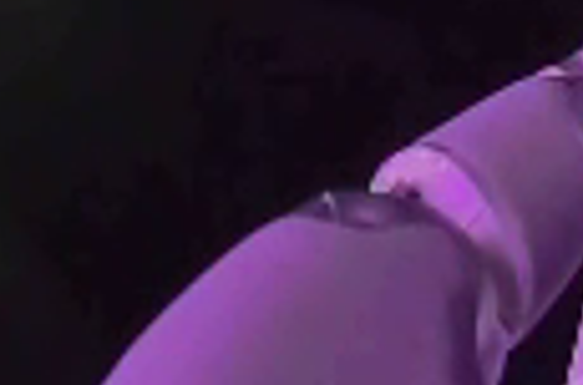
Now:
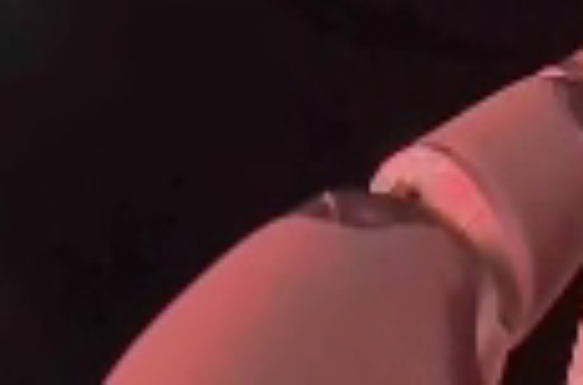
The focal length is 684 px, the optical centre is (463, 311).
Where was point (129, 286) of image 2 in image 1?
[144, 272]
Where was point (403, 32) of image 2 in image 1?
[414, 10]
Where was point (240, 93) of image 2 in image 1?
[252, 76]
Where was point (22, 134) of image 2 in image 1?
[34, 124]
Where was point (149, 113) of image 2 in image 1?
[161, 99]
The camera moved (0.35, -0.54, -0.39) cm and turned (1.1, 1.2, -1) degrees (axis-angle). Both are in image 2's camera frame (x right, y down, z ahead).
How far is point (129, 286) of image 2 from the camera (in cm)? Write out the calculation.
Match in image 1: (144, 272)
Lens distortion: too large to triangulate
Estimated depth ~ 76.4 cm
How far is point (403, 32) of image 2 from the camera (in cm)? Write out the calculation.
Match in image 1: (414, 10)
Lens distortion: too large to triangulate
Estimated depth ~ 80.2 cm
